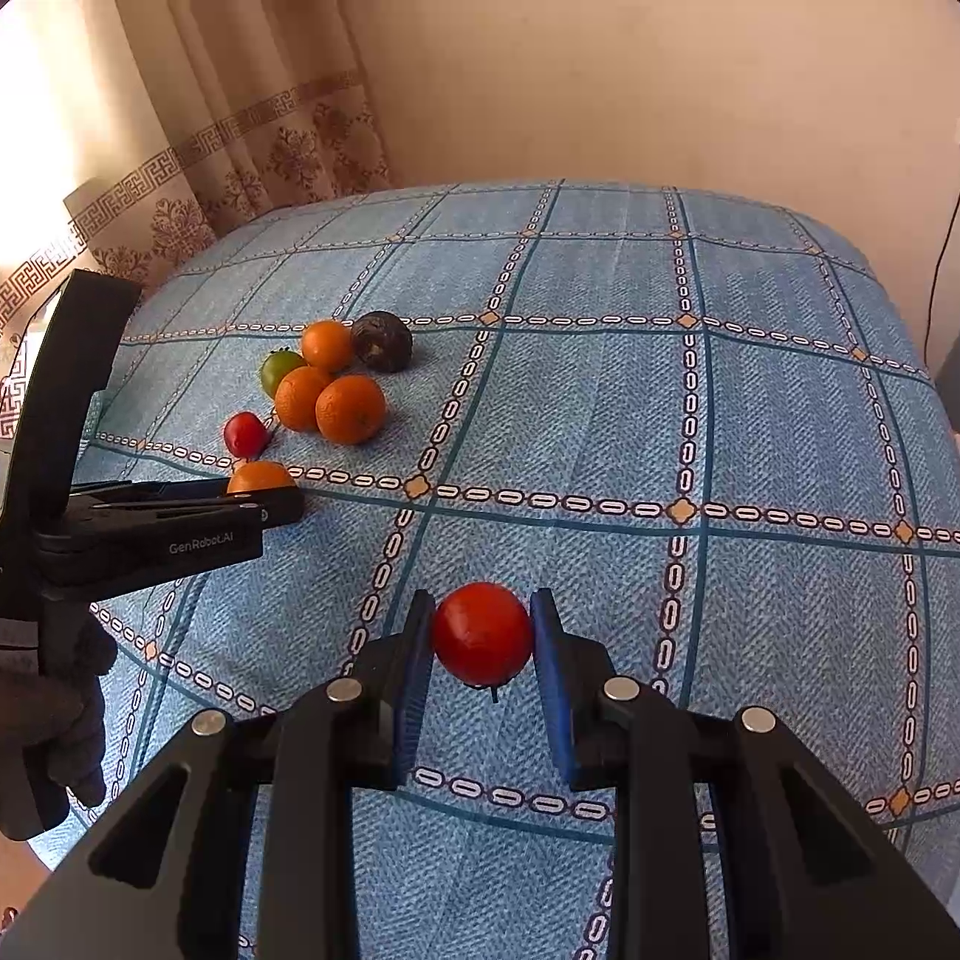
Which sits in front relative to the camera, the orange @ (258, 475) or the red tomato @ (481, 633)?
the red tomato

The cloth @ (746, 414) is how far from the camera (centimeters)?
20.7 cm

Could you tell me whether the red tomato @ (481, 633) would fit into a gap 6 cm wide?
yes

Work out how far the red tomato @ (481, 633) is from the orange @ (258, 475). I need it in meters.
0.161 m

